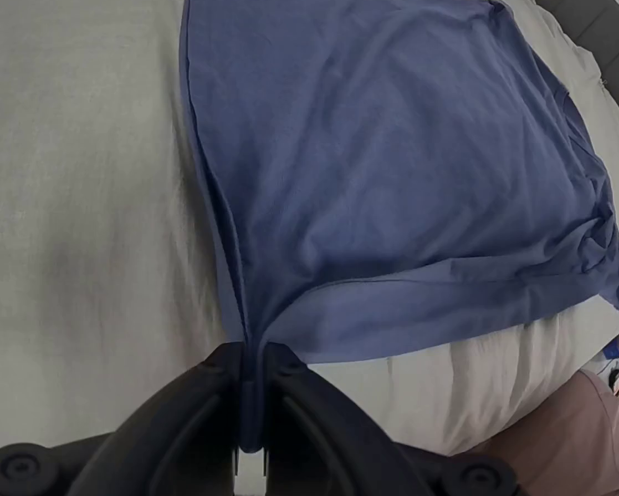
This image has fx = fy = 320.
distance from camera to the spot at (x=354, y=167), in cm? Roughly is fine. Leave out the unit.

21

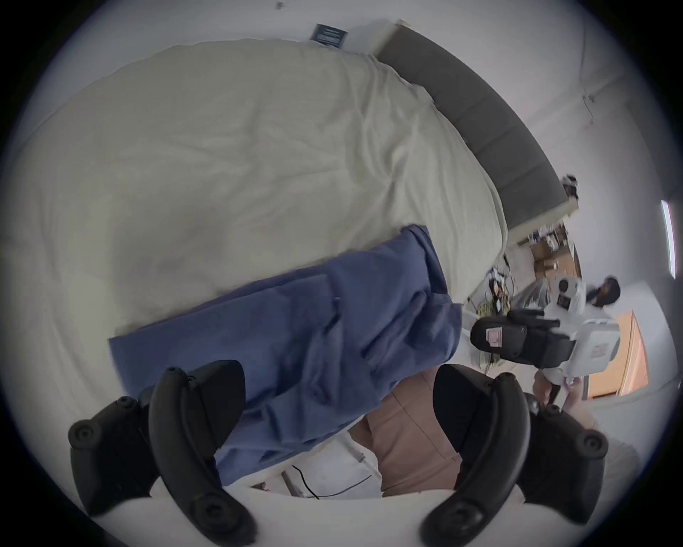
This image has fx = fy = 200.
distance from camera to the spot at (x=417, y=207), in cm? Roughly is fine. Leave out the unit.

35

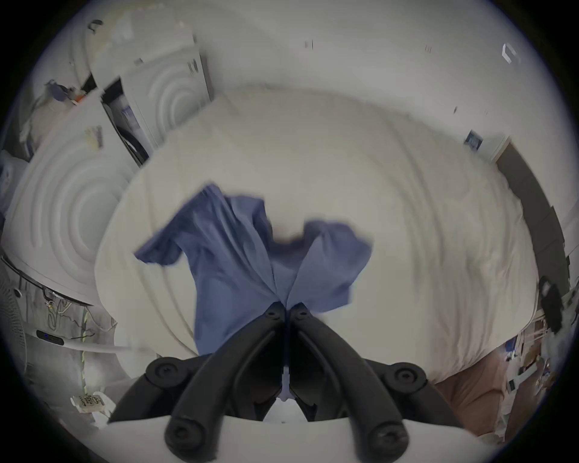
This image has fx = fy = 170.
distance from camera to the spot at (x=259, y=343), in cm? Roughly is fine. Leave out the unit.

7

